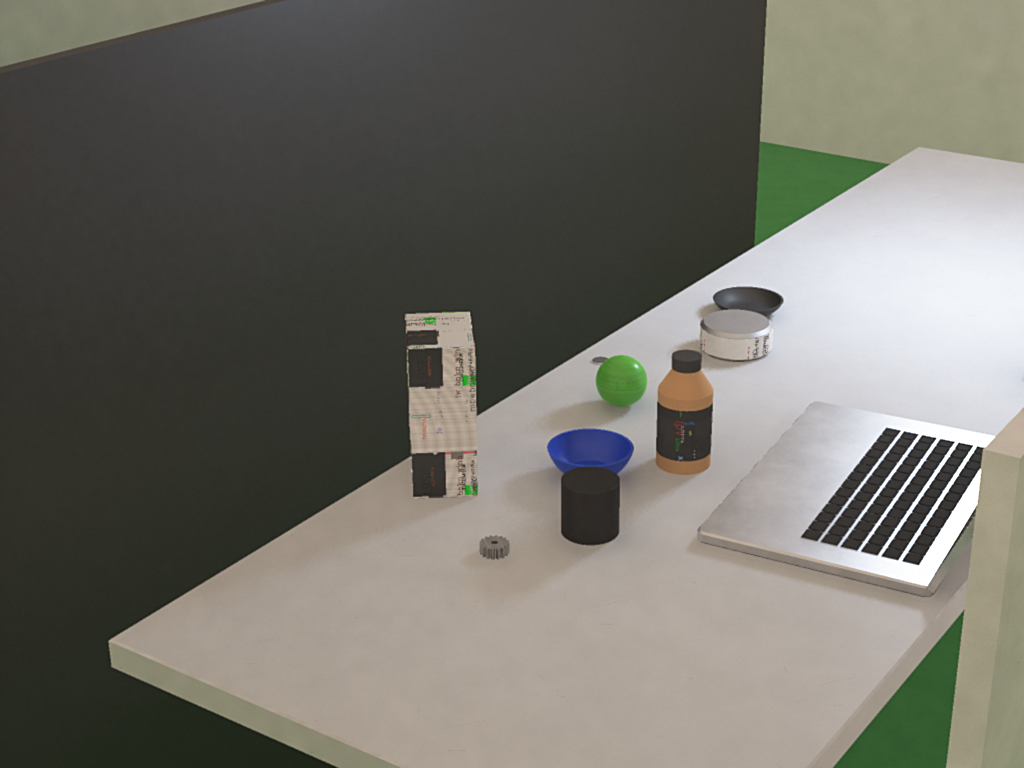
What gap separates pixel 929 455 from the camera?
171.1 cm

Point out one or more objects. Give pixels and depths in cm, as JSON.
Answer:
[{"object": "bottle", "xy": [684, 416], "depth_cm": 167.8}, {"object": "laptop", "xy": [858, 499], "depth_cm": 162.7}]

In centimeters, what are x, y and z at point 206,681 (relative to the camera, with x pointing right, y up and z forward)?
(-24.9, -24.2, 137.9)

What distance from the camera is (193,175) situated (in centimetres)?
181.0

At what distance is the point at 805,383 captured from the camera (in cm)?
190.8

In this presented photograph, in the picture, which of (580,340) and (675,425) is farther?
(580,340)

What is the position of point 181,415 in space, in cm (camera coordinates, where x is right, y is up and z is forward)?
(-36.7, -3.5, 187.9)

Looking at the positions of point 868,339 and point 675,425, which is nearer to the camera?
point 675,425

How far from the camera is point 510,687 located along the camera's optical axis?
4.479 ft

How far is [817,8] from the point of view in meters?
4.811

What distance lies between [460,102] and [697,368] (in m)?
0.664

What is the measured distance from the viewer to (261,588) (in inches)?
59.46

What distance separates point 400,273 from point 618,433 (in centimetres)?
53.6

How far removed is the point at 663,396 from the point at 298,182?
540 millimetres

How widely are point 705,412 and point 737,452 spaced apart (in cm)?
8.8

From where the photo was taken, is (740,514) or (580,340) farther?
(580,340)

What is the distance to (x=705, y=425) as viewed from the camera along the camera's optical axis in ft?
5.546

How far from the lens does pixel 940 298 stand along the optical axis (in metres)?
2.145
